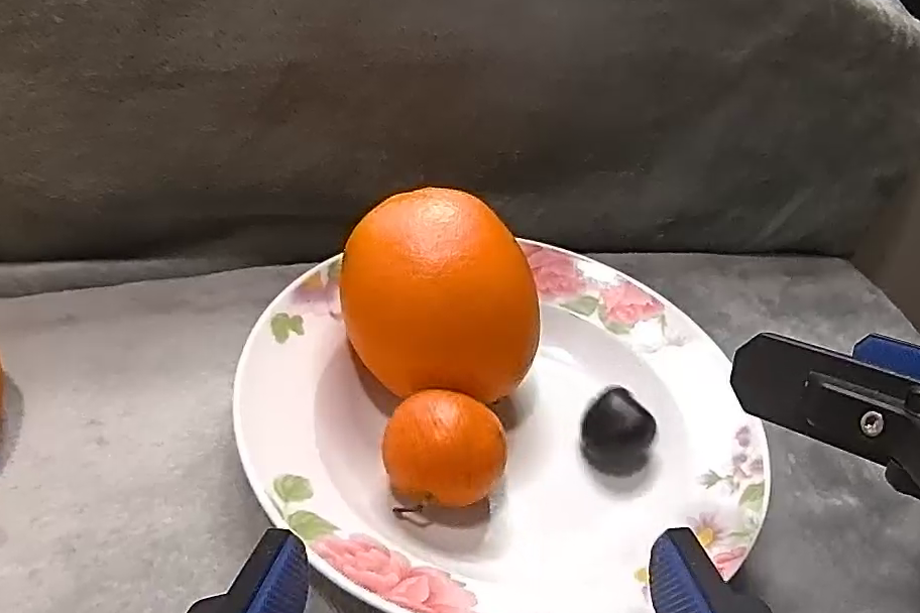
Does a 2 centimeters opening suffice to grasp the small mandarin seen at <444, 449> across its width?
nope

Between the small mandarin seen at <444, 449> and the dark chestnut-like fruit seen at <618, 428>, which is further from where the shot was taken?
The dark chestnut-like fruit is the more distant one.

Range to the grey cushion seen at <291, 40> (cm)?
The grey cushion seen at <291, 40> sits about 20.0 centimeters away.

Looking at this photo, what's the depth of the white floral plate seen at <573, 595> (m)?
The white floral plate seen at <573, 595> sits about 0.162 meters away.

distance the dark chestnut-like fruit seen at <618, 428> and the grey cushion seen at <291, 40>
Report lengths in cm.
It's about 18.6 centimeters.

